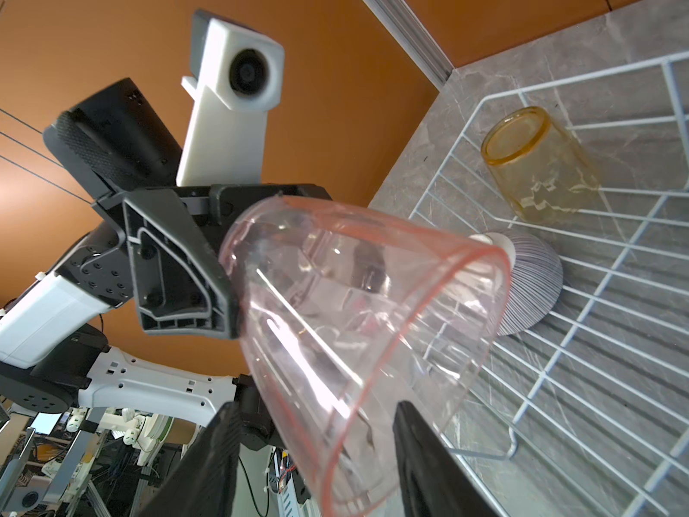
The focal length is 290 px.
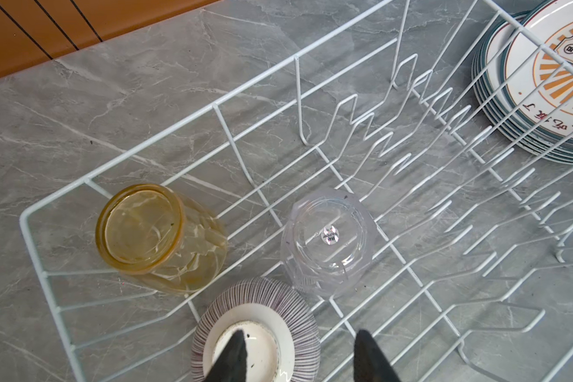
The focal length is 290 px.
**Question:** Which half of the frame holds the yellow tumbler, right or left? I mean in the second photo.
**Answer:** left

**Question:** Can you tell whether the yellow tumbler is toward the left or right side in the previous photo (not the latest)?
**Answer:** right

